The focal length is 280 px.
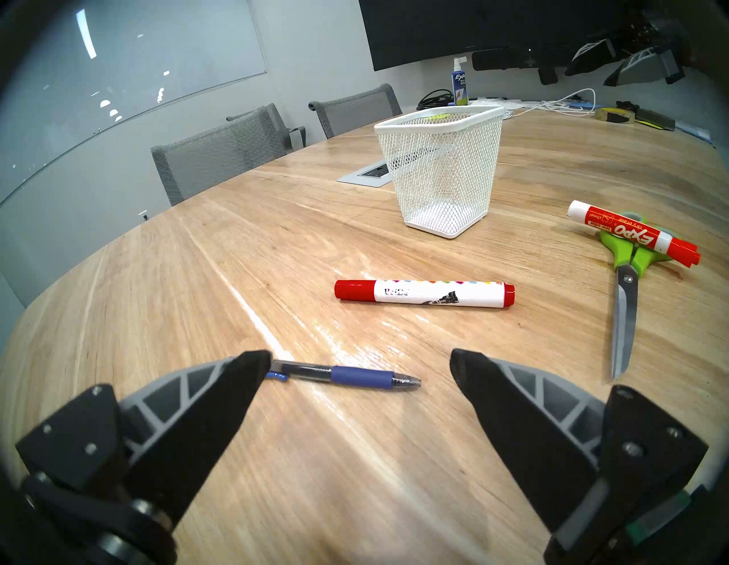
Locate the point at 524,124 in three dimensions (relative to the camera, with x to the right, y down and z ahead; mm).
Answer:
(401, -387, 624)

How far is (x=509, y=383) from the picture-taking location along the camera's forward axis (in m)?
0.08

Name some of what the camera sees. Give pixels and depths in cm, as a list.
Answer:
- slim blue pen (346, 376): 16.5 cm

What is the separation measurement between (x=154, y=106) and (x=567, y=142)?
256.5 centimetres

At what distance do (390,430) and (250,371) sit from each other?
0.09 metres

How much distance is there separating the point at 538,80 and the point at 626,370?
4.075ft

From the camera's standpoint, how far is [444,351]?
175 mm

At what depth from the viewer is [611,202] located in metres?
0.27

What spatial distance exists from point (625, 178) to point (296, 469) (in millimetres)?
489

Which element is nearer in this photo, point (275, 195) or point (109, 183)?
point (275, 195)

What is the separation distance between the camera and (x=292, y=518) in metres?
0.12

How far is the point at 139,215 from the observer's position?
1.95 meters

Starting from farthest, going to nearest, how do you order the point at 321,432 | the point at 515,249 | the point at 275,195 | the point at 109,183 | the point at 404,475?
the point at 109,183 → the point at 275,195 → the point at 515,249 → the point at 321,432 → the point at 404,475

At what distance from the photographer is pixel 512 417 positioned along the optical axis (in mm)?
72

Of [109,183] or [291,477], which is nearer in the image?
[291,477]

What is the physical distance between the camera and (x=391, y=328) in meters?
0.20

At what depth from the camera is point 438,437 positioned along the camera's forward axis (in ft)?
0.44

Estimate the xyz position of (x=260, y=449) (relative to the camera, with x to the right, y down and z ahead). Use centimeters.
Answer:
(-5.9, 9.8, 14.9)
